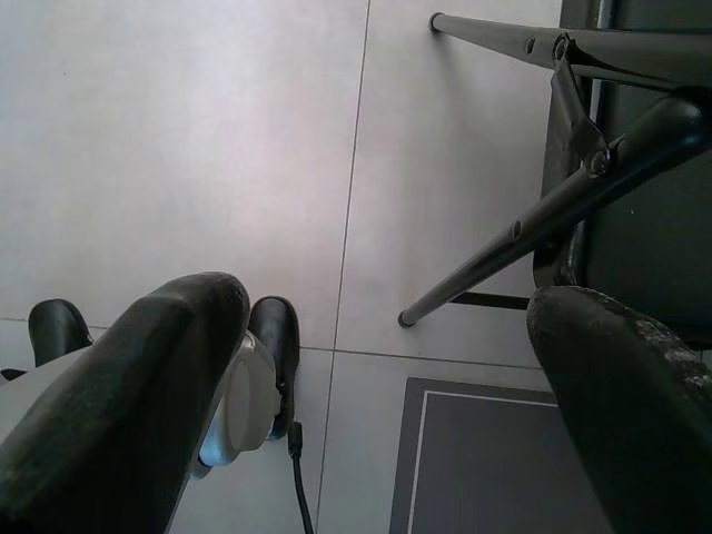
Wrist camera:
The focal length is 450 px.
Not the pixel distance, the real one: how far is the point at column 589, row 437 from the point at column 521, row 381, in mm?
A straight line from the point at column 589, row 437 to the point at column 521, row 381 would be 626 mm long.
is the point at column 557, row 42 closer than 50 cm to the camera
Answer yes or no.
Yes
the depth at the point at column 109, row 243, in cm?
The distance from the camera to the point at column 109, row 243 is 62.6 cm.
